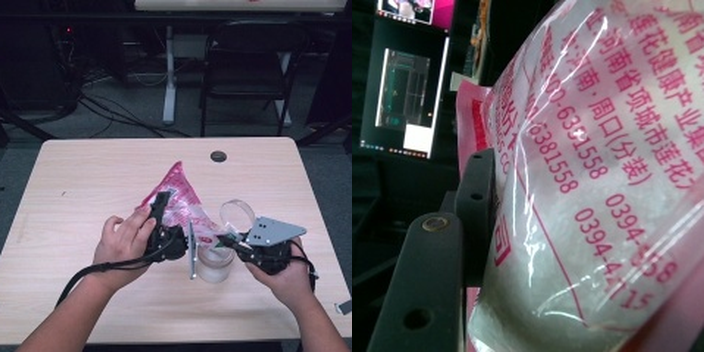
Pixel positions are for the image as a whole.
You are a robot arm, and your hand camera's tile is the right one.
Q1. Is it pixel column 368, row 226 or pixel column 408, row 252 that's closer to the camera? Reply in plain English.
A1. Of pixel column 368, row 226 and pixel column 408, row 252, the lower depth value goes to pixel column 408, row 252.

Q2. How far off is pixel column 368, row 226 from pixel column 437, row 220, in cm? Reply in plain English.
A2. In the real scene, pixel column 437, row 220 and pixel column 368, row 226 are separated by 180 centimetres, point to point.

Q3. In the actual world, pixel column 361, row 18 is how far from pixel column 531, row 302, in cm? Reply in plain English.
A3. A string stretched from pixel column 361, row 18 to pixel column 531, row 302 would measure 227 centimetres.

